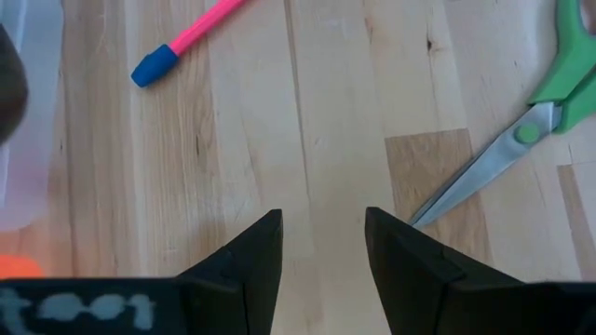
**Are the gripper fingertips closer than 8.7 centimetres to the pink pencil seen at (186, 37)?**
no

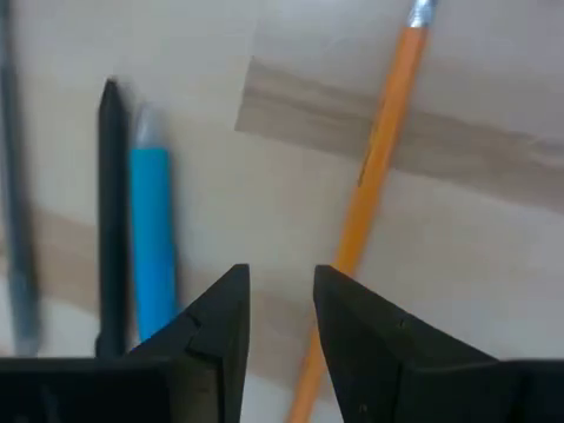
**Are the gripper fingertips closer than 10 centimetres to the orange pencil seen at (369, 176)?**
yes

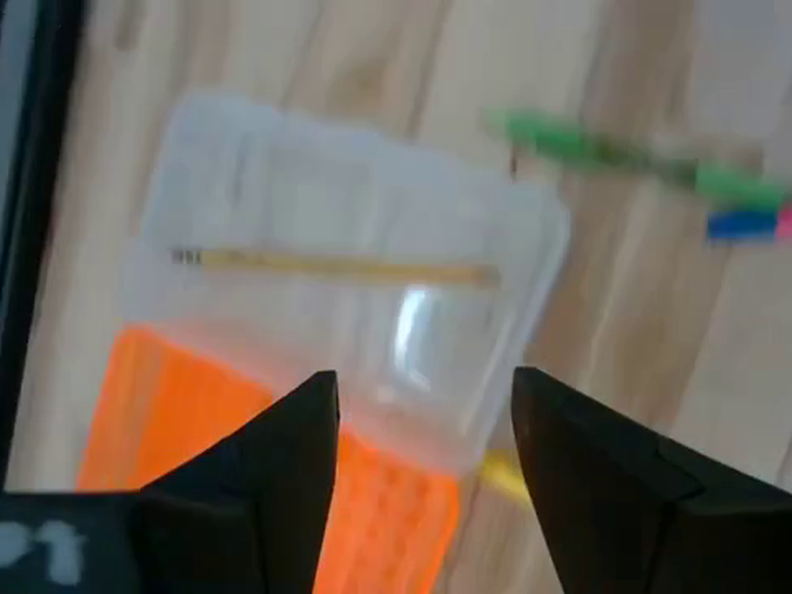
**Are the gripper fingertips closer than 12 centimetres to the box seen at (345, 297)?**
no

